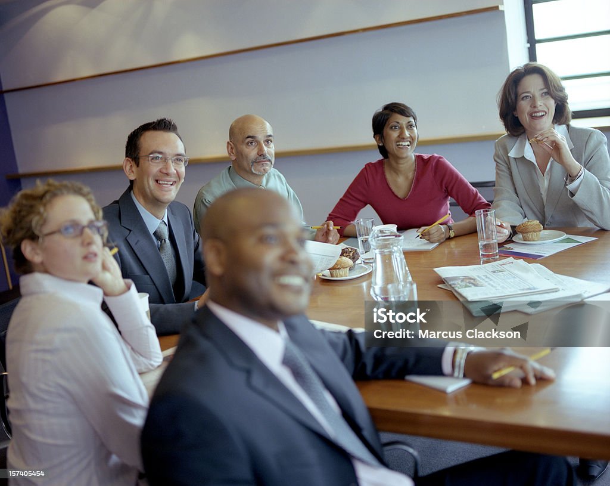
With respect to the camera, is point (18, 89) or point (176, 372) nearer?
point (176, 372)

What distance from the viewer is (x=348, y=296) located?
1.92m

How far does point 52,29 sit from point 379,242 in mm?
5166

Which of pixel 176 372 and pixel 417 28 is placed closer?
pixel 176 372

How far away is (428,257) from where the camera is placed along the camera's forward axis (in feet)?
7.39

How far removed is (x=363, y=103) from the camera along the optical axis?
4465 mm

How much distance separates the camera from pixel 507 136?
2811 mm

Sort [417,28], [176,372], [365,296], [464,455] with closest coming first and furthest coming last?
[176,372]
[365,296]
[464,455]
[417,28]

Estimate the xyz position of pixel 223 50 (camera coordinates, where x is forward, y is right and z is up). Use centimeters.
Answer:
(487, -67, 158)

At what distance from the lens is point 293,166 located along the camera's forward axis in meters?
4.91

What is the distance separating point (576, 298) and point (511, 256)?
555mm

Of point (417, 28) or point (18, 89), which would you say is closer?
point (417, 28)

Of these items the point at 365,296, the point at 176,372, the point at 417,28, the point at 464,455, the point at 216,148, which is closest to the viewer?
the point at 176,372

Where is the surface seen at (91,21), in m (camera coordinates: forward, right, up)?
(5.38, -1.94, 2.01)

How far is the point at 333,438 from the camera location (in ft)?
3.32

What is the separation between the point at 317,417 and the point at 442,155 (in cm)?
356

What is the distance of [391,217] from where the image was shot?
3.14 meters

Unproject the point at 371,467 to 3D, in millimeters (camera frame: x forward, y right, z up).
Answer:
(1087, 122, -412)

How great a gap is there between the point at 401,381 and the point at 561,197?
168cm

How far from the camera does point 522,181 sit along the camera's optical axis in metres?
2.71

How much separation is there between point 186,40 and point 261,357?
4501 millimetres

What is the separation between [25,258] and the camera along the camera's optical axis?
123cm

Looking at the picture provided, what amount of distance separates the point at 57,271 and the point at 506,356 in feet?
3.03
